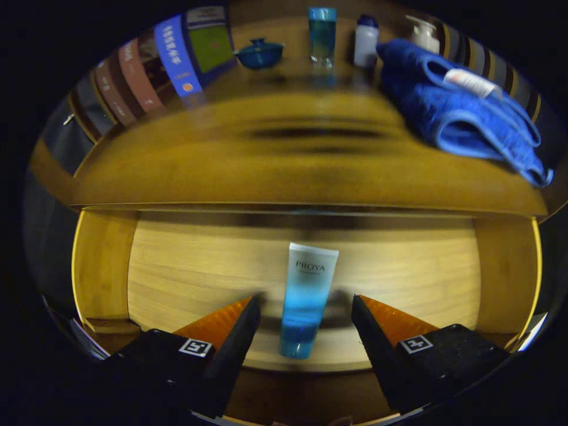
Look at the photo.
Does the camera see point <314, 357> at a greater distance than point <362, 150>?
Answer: yes
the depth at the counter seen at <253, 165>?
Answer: around 105 millimeters
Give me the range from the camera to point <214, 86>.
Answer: around 186 millimeters
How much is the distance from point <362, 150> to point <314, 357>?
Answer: around 213 millimeters
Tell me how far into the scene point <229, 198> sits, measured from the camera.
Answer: around 97 millimeters
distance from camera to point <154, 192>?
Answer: around 109 millimeters
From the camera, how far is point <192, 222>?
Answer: around 214 millimeters
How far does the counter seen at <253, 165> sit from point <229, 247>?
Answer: around 121 millimeters
